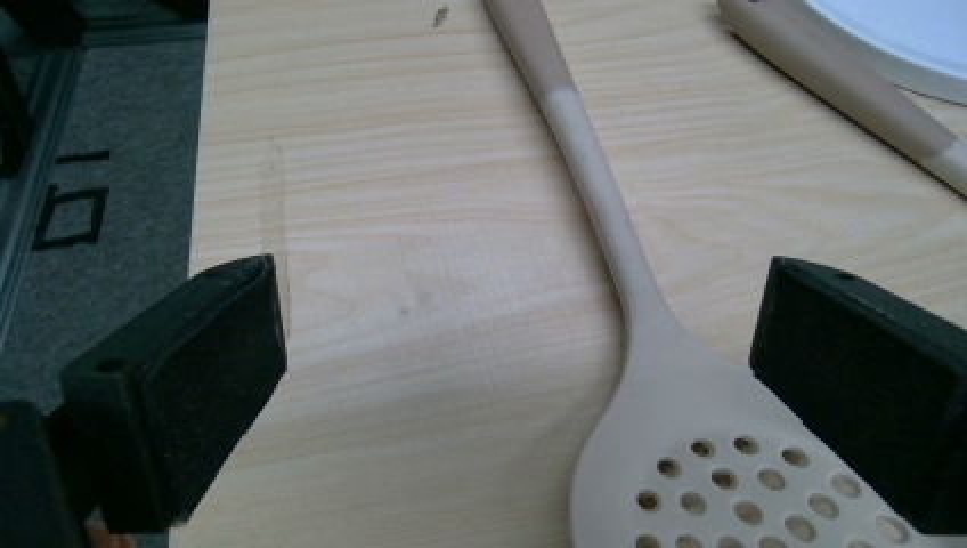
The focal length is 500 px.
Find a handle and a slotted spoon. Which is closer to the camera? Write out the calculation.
Handle: at (787, 39), depth ≈ 22.1 cm
Slotted spoon: at (705, 471), depth ≈ 14.3 cm
Depths: 14.3 < 22.1
Closer to the camera: slotted spoon
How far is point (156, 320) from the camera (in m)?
0.069
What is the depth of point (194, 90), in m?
0.993
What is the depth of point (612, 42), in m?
0.237
